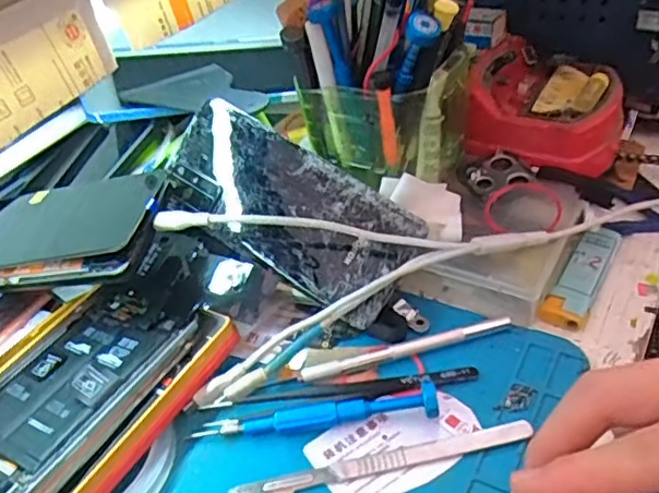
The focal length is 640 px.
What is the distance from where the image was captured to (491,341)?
333 millimetres

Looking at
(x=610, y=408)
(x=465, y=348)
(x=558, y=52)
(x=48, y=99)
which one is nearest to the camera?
(x=610, y=408)

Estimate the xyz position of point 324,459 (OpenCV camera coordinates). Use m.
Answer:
(-0.002, 0.098, 0.292)

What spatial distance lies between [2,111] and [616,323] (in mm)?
312

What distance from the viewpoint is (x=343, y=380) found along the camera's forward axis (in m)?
0.325

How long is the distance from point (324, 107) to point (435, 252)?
0.104 m

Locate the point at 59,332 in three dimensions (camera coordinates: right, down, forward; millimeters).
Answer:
(-150, 48, 354)

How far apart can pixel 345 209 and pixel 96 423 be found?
0.548ft

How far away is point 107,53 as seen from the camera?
0.299m

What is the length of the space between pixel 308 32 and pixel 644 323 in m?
0.233

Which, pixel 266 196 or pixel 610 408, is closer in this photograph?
pixel 610 408

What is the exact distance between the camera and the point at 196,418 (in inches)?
12.31

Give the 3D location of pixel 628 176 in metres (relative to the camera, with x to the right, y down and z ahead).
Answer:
(0.201, -0.047, 0.427)

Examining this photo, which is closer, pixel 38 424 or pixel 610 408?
pixel 610 408

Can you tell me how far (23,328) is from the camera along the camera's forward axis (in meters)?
0.360

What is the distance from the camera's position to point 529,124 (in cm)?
39.4

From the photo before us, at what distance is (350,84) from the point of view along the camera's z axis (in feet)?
1.129

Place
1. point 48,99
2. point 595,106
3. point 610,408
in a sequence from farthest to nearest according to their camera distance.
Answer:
point 595,106 > point 48,99 > point 610,408

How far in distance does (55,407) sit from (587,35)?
0.404 m

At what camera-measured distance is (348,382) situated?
1.066 feet

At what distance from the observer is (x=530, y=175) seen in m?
0.389

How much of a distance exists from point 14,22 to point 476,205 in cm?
26.0
